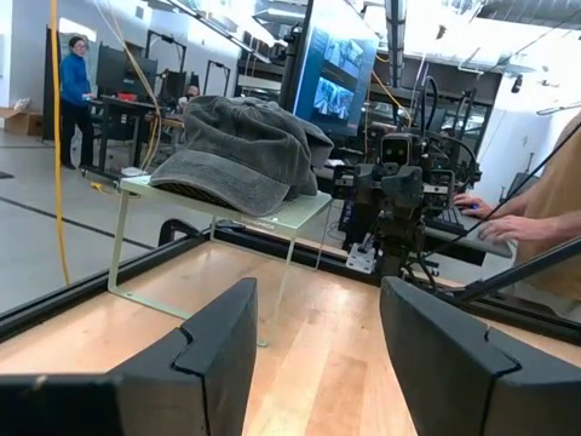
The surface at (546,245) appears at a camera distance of 82 cm.
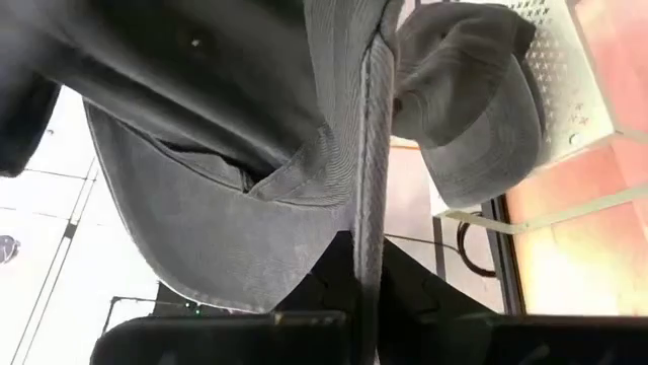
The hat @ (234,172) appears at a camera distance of 18 cm.
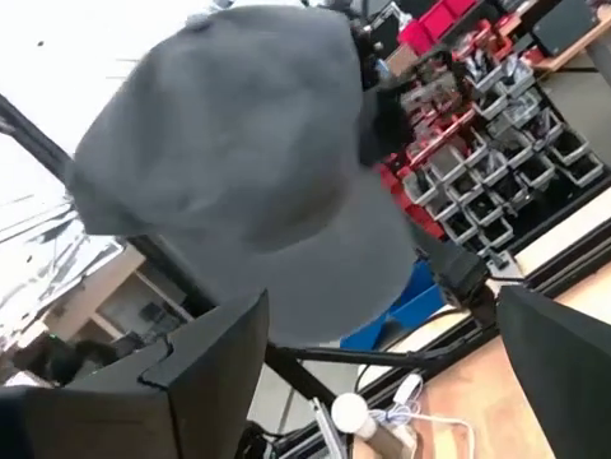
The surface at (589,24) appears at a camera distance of 204 cm.
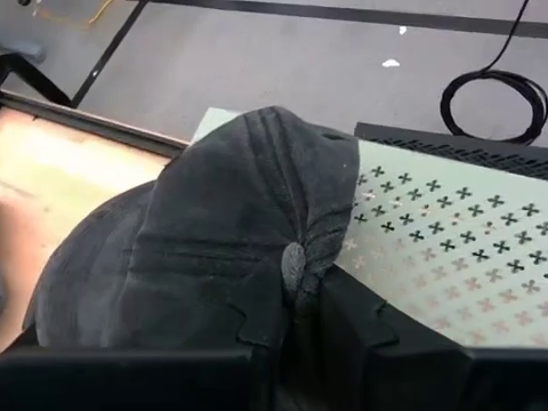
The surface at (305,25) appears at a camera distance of 176 cm.
